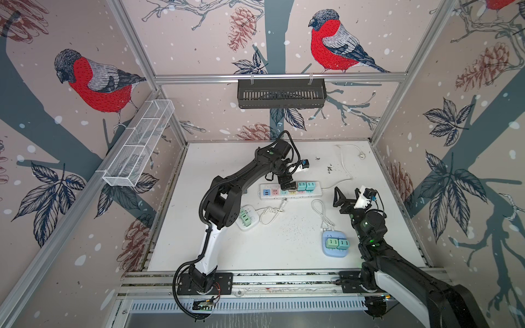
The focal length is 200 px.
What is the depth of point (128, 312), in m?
0.70
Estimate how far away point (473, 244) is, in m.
0.65
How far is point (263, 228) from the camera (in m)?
0.89
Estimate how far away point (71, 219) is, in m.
0.54
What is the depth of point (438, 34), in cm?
78.7
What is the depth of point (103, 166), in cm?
65.7
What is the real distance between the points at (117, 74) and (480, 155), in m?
1.27
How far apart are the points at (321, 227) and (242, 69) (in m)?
0.81
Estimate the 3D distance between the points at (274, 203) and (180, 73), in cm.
76.7
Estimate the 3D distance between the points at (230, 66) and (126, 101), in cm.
46.1
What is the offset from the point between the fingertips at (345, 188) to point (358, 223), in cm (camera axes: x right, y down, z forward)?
0.0, 10.4, -12.0
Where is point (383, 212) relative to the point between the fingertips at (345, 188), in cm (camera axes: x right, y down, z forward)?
5.7, 5.2, -16.9
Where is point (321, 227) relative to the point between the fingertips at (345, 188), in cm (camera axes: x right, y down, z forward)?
-8.4, 18.2, 6.0
